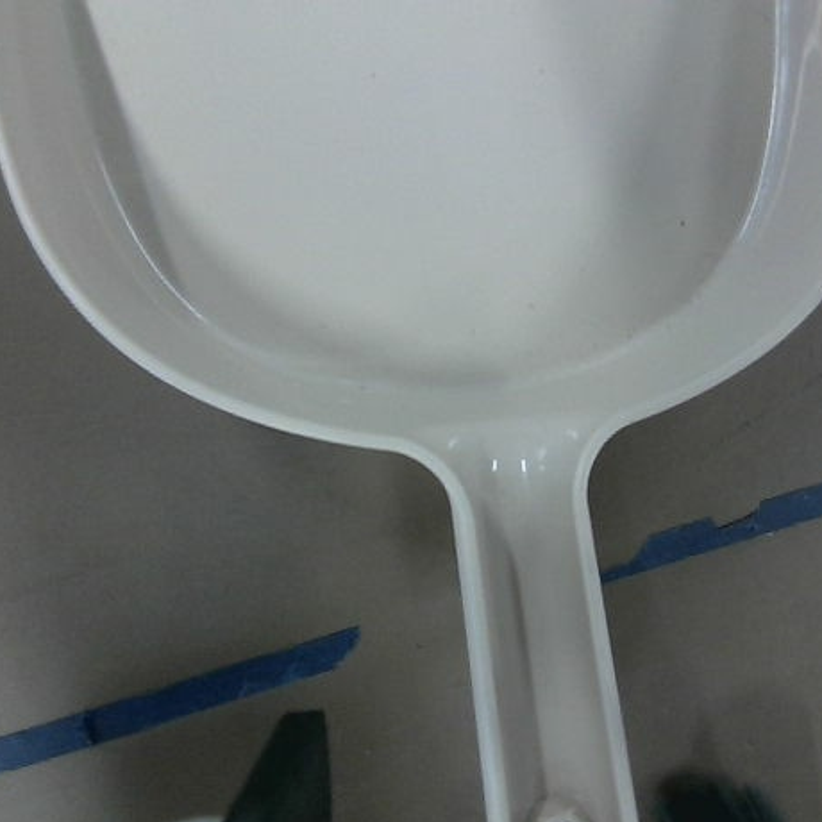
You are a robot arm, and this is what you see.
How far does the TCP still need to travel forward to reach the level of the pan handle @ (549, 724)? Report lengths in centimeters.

1.2

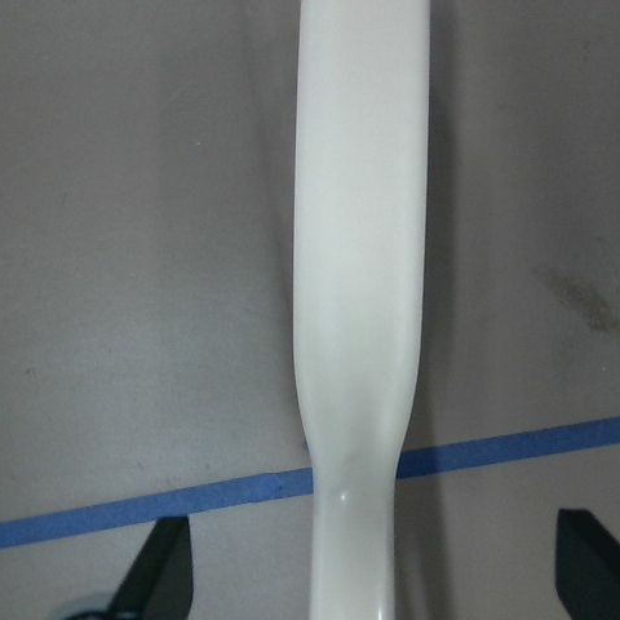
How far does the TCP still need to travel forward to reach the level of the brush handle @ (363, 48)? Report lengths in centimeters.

2.9

